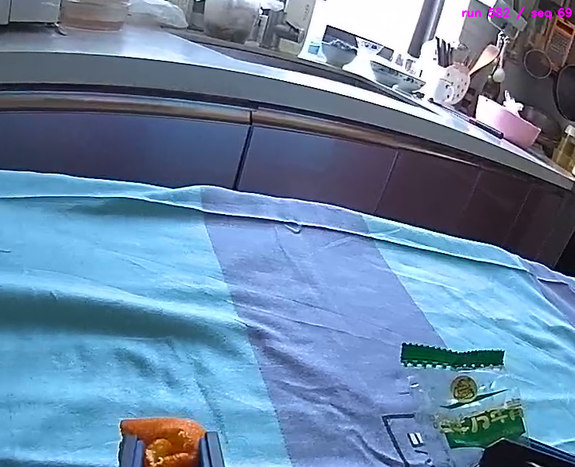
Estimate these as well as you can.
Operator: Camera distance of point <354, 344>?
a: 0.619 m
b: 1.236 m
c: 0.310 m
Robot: c
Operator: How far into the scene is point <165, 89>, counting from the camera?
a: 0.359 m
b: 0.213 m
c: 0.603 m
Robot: c
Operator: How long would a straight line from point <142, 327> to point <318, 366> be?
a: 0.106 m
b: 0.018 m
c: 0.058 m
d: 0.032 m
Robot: a
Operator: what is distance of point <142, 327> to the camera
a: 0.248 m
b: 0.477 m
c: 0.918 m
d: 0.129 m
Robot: a
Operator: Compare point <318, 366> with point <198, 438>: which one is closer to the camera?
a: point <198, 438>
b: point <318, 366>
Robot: a
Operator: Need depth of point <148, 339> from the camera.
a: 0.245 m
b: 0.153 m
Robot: a
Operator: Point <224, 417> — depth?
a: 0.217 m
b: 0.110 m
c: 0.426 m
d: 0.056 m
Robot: a
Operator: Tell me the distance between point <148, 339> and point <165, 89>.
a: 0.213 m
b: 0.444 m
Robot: b
